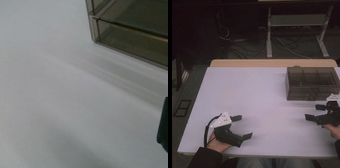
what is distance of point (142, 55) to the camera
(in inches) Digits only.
7.7
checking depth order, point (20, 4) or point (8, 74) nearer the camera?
point (8, 74)
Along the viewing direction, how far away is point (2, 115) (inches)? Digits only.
7.5
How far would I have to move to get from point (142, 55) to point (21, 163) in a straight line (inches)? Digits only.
5.7
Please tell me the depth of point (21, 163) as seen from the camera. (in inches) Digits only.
6.3
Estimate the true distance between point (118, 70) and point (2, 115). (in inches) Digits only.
4.8
